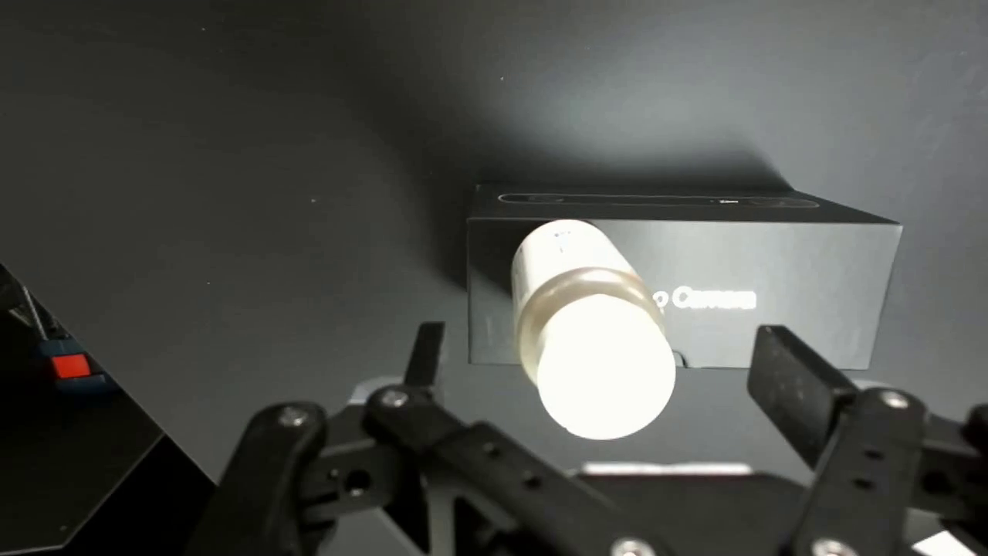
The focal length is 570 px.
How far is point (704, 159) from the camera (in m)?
0.35
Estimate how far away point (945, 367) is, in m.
0.40
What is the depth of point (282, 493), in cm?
8.8
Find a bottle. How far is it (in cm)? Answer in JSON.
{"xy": [595, 352], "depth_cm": 16.2}
